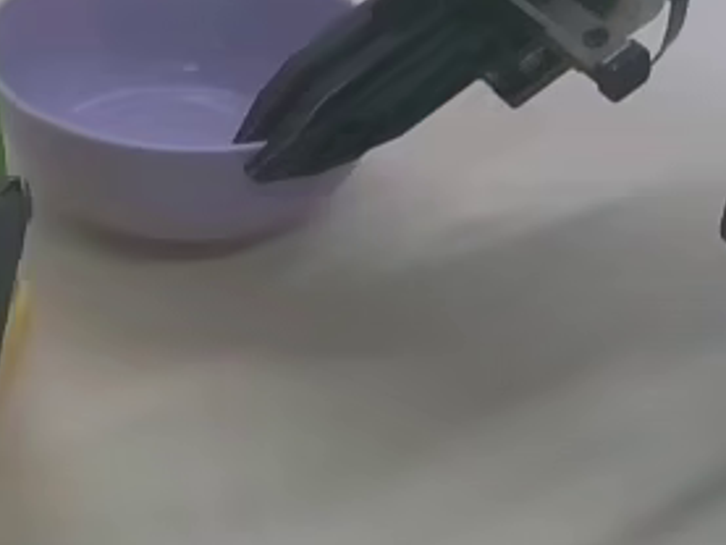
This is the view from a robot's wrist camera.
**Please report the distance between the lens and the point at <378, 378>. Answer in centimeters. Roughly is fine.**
30 centimeters.

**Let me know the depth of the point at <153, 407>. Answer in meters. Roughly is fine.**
0.29 meters.

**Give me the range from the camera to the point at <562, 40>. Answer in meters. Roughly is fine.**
0.28 meters.

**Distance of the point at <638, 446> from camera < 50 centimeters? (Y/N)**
Y.

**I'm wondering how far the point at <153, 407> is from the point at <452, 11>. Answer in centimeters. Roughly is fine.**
14 centimeters.

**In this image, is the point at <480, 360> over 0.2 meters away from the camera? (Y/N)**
Y.

